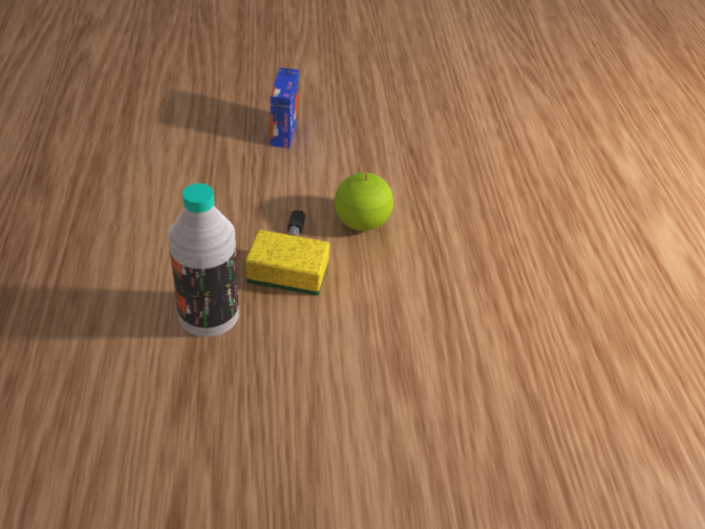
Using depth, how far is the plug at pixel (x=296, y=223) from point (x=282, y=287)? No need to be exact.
11 cm

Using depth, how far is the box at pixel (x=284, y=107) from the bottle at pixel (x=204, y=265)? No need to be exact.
37 cm

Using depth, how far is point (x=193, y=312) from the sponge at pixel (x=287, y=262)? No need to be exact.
13 cm

